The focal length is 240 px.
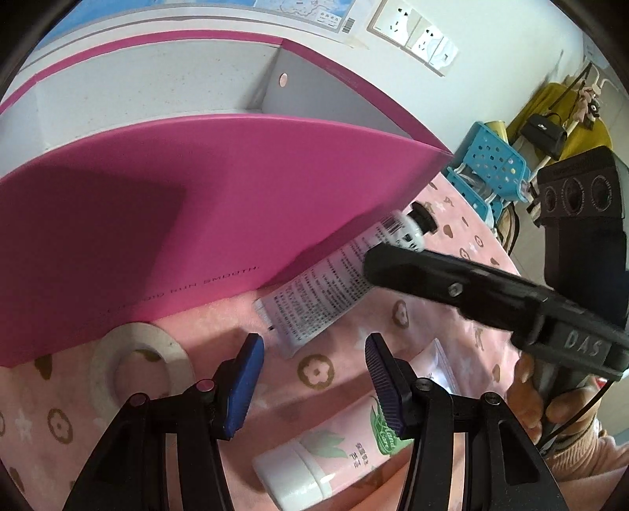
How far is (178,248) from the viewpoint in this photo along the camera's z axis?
0.07m

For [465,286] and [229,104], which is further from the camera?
[229,104]

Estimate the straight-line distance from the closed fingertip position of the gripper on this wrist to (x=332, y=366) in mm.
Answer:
19

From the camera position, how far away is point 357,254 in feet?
0.38

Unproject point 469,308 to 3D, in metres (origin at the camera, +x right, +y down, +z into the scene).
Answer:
(0.058, 0.012, 0.078)

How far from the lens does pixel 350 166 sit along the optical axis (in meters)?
0.08

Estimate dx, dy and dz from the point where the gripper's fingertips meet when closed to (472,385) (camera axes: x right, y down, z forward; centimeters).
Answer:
(13.1, 5.6, 2.6)

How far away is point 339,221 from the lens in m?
0.11

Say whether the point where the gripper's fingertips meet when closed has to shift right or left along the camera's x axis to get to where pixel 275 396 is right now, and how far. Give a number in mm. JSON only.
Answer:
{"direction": "left", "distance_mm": 20}

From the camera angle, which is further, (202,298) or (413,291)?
(202,298)

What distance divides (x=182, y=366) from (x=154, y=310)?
31 mm

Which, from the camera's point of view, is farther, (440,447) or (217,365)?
(217,365)

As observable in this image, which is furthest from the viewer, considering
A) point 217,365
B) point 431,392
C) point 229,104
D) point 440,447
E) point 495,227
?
point 495,227

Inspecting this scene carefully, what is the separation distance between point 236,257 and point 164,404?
65 mm

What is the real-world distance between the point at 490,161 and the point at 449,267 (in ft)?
2.64

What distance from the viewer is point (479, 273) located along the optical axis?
75 millimetres

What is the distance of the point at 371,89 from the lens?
0.421ft

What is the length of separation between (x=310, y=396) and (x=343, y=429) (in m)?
0.03

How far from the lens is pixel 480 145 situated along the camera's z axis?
579mm

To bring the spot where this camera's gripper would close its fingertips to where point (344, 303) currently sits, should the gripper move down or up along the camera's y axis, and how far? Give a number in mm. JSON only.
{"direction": "up", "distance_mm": 21}

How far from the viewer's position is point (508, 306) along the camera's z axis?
6.4cm

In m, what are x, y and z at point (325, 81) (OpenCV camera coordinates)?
(0.009, -0.166, 0.157)

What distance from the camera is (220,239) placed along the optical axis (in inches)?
3.19

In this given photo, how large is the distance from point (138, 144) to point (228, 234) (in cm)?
4.8

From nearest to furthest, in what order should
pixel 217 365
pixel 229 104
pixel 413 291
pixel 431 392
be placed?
pixel 431 392
pixel 413 291
pixel 217 365
pixel 229 104

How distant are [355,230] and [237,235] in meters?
0.07

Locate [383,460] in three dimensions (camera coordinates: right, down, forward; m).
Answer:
(0.033, 0.088, 0.089)
